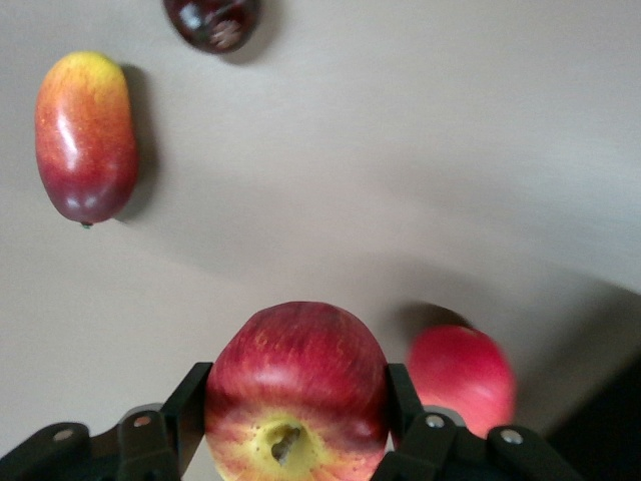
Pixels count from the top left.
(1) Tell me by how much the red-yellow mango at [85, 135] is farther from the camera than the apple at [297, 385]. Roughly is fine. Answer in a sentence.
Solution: It's 13 cm farther away.
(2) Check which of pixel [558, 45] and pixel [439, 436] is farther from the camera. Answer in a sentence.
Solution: Pixel [558, 45] is further away.
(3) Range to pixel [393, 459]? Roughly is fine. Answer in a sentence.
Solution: The camera is 9 cm from pixel [393, 459].
